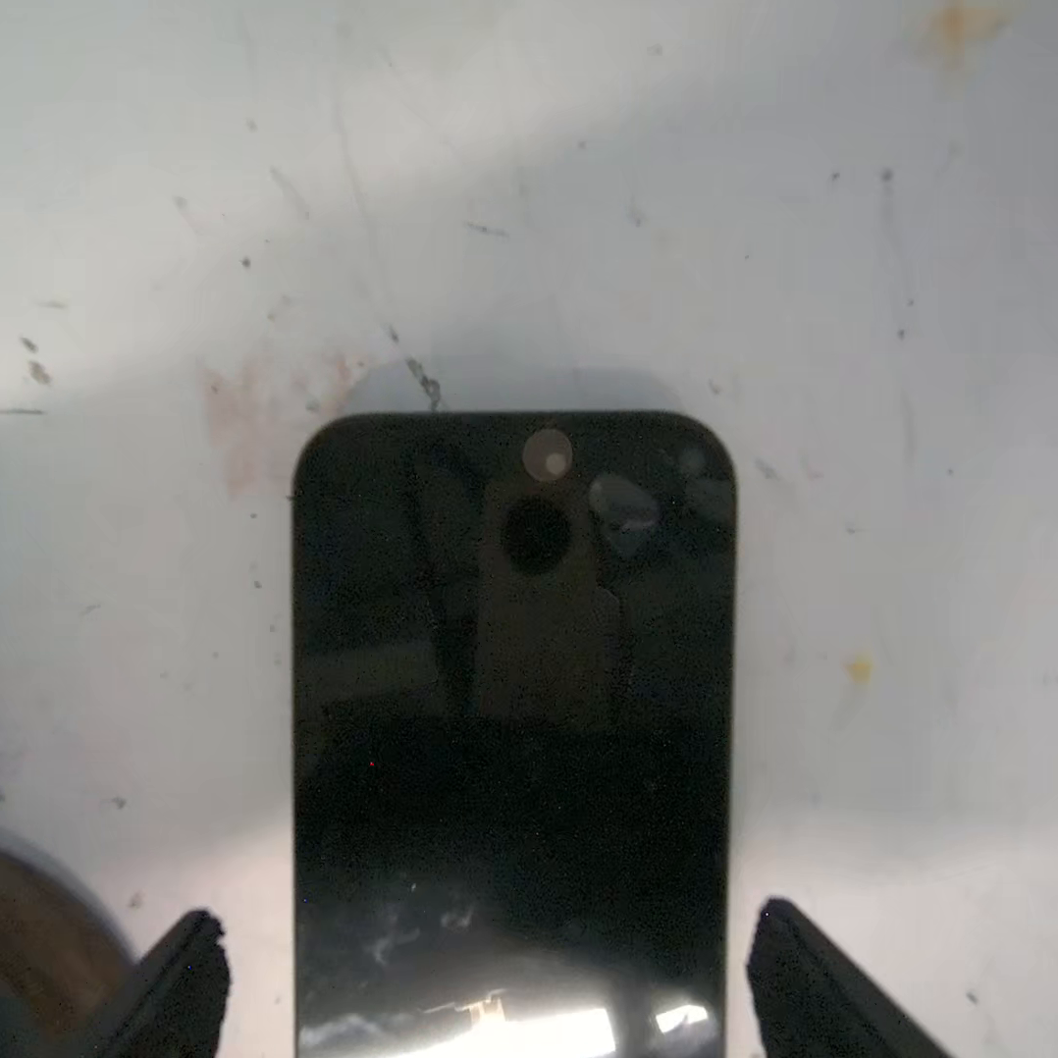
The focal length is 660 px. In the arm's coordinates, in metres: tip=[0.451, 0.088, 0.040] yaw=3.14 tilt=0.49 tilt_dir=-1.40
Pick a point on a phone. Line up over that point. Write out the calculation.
Phone: pixel (510, 552)
Spot straight below the gripper: (479, 887)
Error right in the picture: about 0.005 m
Error up in the picture: about 0.052 m
Picture right, in the arm's axes = (cos(yaw), sin(yaw)) = (cos(3.14), sin(3.14)) = (-1.000, 0.002)
Picture up, in the arm's axes = (-sin(yaw), cos(yaw)) = (-0.002, -1.000)
Move = error right * picture right + error up * picture up = 0.005 * (-1.000, 0.002) + 0.052 * (-0.002, -1.000) = (-0.005, -0.052) m
New position = tip + move = (0.451, 0.088) + (-0.005, -0.052) = (0.446, 0.036) m
Length of the move = sqrt((-0.005)^2 + (-0.052)^2) = 0.052 m
Lined up before the move (within 0.02 m)? 0.052 >= 0.02, so no
